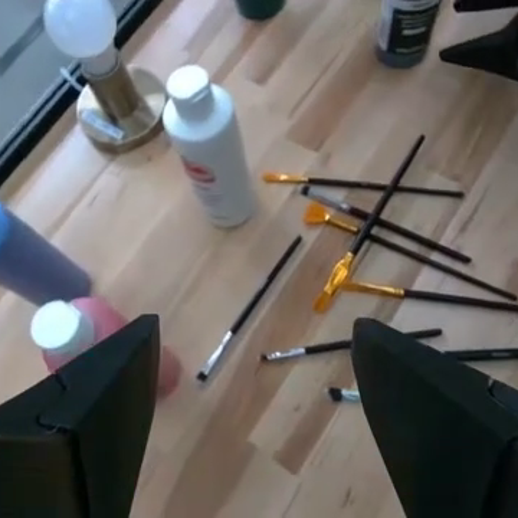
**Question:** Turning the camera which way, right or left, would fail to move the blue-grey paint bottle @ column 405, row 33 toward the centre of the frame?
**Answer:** left

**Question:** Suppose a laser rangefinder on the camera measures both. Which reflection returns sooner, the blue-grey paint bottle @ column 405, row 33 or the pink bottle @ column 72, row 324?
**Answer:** the pink bottle

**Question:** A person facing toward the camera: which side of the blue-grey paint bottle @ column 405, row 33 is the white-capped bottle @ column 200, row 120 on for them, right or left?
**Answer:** right

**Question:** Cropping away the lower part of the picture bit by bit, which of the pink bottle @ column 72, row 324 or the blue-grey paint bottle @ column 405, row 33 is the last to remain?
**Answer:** the blue-grey paint bottle

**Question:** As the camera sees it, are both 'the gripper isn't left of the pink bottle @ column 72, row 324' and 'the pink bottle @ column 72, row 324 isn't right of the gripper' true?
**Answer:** yes

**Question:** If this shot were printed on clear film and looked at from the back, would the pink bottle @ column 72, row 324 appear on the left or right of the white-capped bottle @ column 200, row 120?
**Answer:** right

